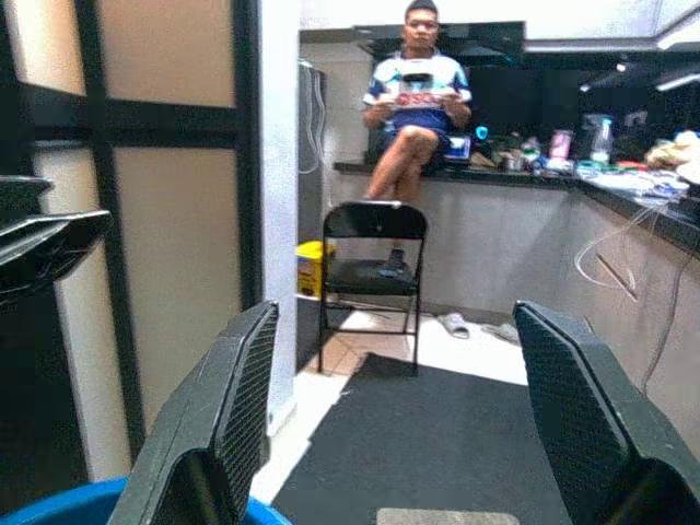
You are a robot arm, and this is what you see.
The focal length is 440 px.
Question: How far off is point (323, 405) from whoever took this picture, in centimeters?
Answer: About 141.2 centimetres from the camera.

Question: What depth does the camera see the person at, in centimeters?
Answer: The person sits about 177.0 centimetres away.

